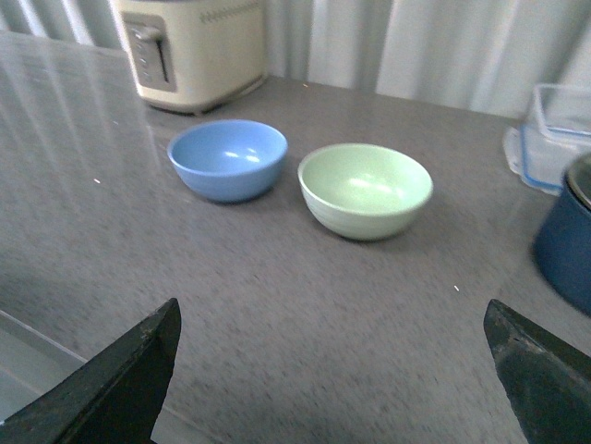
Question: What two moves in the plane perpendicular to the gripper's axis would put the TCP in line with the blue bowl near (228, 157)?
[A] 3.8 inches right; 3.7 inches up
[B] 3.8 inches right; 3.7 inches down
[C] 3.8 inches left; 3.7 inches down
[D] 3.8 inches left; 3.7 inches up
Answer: C

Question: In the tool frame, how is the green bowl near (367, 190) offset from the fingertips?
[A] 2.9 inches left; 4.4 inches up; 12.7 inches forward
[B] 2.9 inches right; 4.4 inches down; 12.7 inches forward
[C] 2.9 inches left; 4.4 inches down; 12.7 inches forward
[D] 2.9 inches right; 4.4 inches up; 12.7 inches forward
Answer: B

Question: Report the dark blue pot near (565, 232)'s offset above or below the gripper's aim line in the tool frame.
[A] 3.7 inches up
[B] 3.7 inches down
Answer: B

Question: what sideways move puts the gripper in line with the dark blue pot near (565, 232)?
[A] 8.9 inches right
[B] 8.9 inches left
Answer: A

